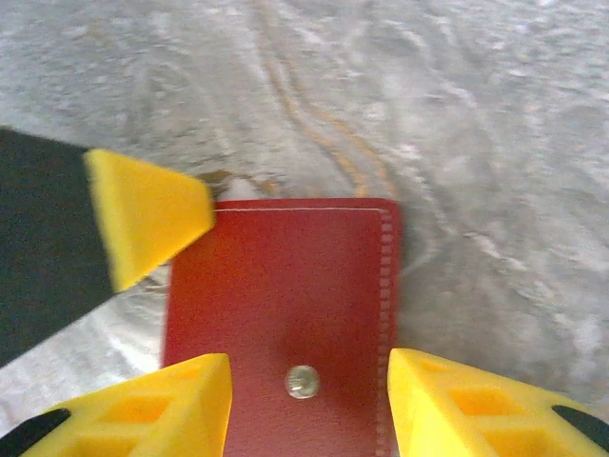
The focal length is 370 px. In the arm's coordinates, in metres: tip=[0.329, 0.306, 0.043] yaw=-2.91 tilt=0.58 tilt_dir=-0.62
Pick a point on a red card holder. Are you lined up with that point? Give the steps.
Red card holder: at (288, 286)
Going straight down, the gripper lands at: (328, 352)
Error right in the picture ≈ -0.013 m
Error up in the picture ≈ 0.019 m
Picture right, in the arm's axes = (cos(yaw), sin(yaw)) = (cos(-2.91), sin(-2.91)) = (-0.973, -0.230)
Picture up, in the arm's axes = (-sin(yaw), cos(yaw)) = (0.230, -0.973)
Move = error right × picture right + error up × picture up = -0.013 × (-0.973, -0.230) + 0.019 × (0.230, -0.973) = (0.017, -0.015) m
New position = tip + move = (0.329, 0.306) + (0.017, -0.015) = (0.346, 0.291) m
Length of the move = √(0.017² + (-0.015)²) = 0.023 m
Lined up (within 0.02 m)? 0.023 ≥ 0.02, so no
